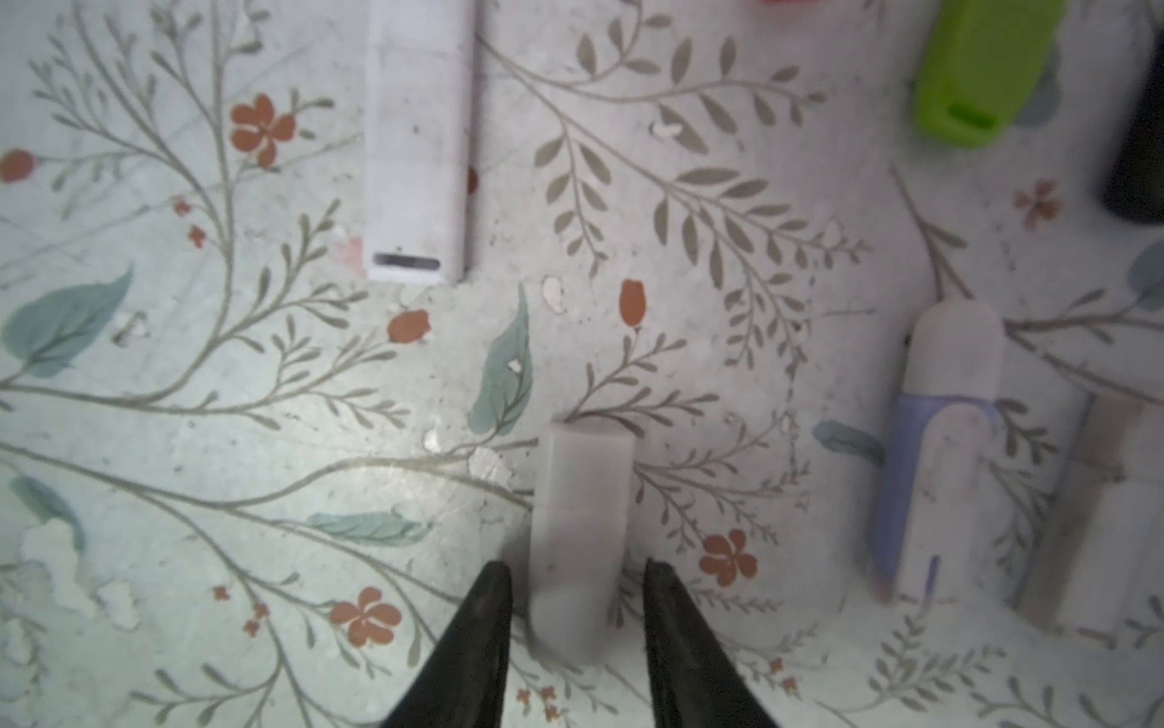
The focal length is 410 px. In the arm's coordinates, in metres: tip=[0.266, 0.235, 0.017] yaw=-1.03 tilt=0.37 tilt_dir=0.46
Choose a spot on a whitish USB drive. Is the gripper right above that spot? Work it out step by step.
Whitish USB drive: pixel (582, 498)
Where the gripper would land: (579, 588)
Gap right in the image ≈ 0.000 m
Gap up in the image ≈ 0.021 m
Image right, in the arm's axes = (cos(yaw), sin(yaw)) = (cos(-1.03), sin(-1.03)) = (0.515, -0.857)
Image up, in the arm's axes = (-sin(yaw), cos(yaw)) = (0.857, 0.515)
Move = gap right × image right + gap up × image up = 0.000 × (0.515, -0.857) + 0.021 × (0.857, 0.515) = (0.018, 0.011) m
Goal = tip + move = (0.266, 0.235) + (0.018, 0.011) = (0.284, 0.246) m
Distance to move = √(0.018² + 0.011²) = 0.021 m
Lined up (within 0.02 m)? 0.021 ≥ 0.02, so no
